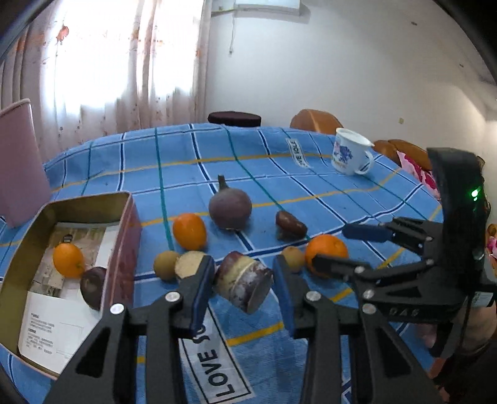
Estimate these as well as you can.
What gripper opening do I need for the dark brown fruit located at (230, 208), in centimetres? No need to be exact. Tell me briefly. 5cm, roughly.
Who's farther from the camera here, the dark brown fruit located at (230, 208) or the blue cloth? Answer in a sentence. The blue cloth is further.
